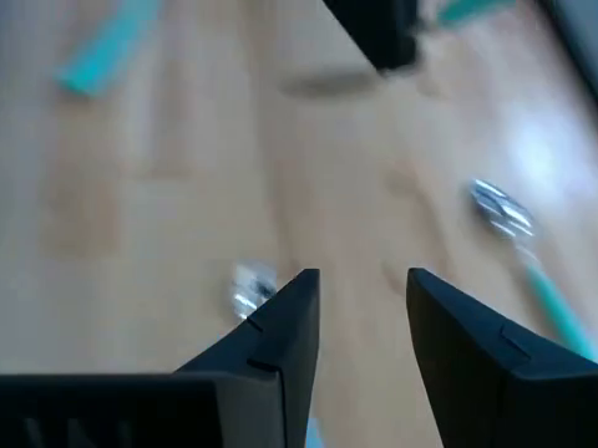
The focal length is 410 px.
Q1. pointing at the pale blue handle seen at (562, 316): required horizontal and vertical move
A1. Move 6.1 inches right and 4.3 inches down to align with the pale blue handle seen at (562, 316).

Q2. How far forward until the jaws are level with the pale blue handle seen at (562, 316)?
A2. 6.1 inches more.

